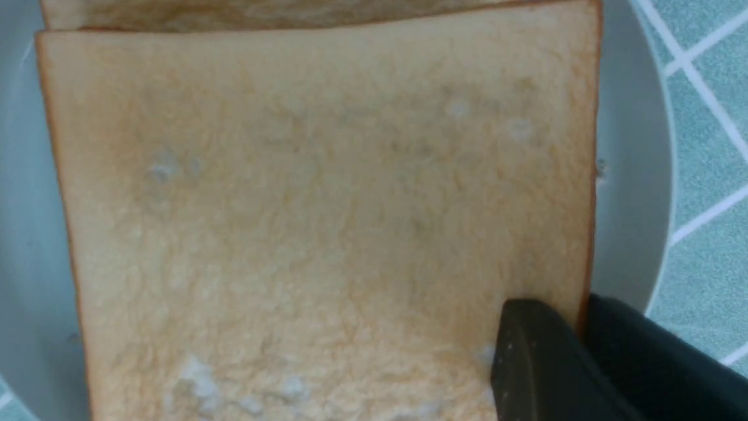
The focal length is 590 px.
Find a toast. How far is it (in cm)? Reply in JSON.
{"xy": [327, 181], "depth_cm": 11.5}
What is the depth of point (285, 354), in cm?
12.2
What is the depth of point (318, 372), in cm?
12.3
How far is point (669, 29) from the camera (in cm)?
16.3
